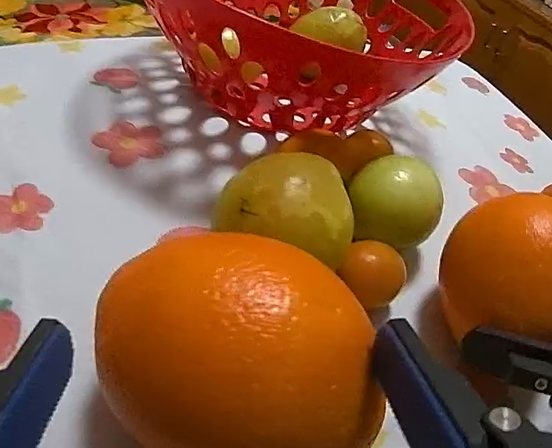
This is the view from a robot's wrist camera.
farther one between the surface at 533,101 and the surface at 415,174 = the surface at 533,101
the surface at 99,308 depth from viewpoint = 12.1 centimeters
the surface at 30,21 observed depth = 93.8 centimeters
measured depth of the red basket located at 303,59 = 21.4 centimeters
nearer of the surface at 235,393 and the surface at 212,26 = the surface at 235,393
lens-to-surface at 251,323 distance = 10.6 centimeters
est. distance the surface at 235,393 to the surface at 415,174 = 16.0 centimeters
